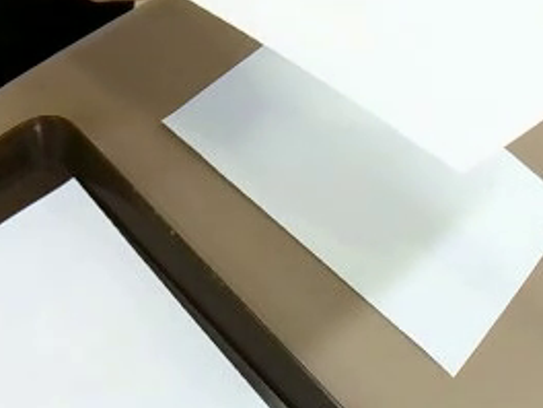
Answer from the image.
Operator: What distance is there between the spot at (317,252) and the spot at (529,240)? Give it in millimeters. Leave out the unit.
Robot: 188
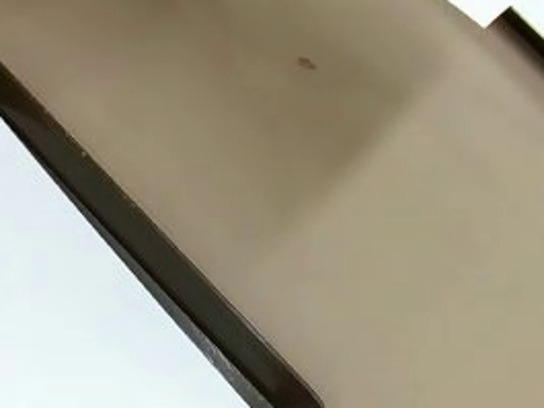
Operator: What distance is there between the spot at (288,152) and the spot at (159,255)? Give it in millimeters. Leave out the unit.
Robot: 144
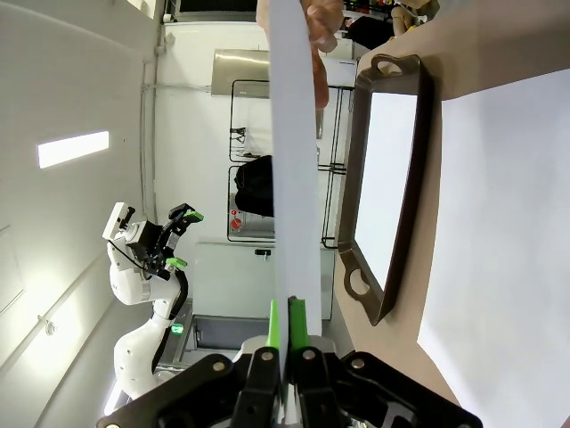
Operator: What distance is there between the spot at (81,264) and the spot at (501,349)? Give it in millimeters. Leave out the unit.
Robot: 3053
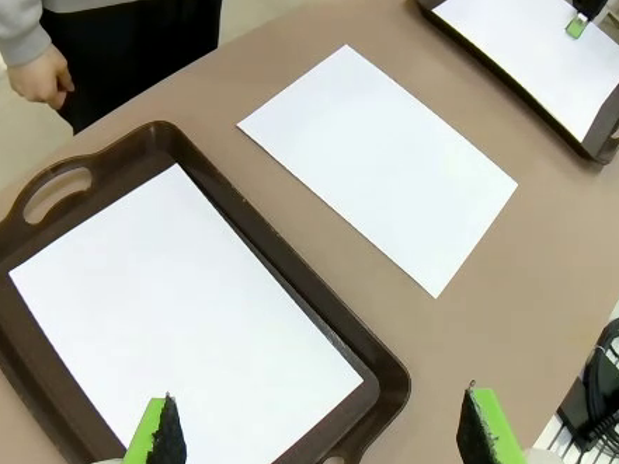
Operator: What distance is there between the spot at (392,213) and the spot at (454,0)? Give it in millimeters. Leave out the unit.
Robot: 433
